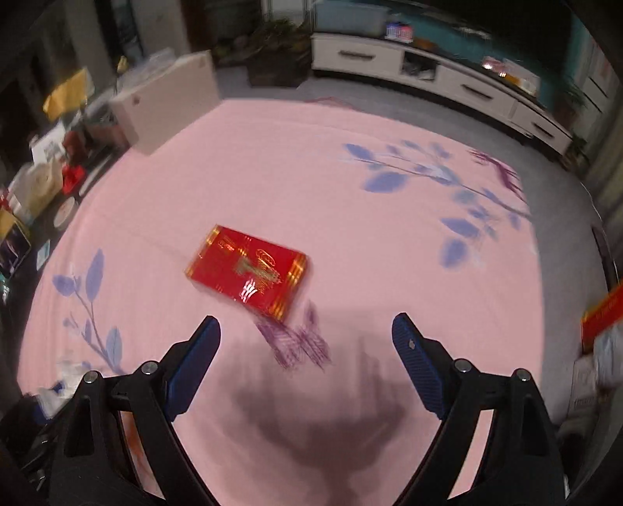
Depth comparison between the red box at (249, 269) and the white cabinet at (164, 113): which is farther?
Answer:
The white cabinet.
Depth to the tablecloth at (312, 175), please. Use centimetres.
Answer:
It's 26.6 centimetres away.
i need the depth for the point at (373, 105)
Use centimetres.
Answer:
Maybe 120.1 centimetres.
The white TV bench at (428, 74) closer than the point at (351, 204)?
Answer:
No.
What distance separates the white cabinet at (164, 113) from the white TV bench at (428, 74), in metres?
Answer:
Estimated: 1.645 metres.
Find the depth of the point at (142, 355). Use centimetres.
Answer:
Looks like 16.6 centimetres.
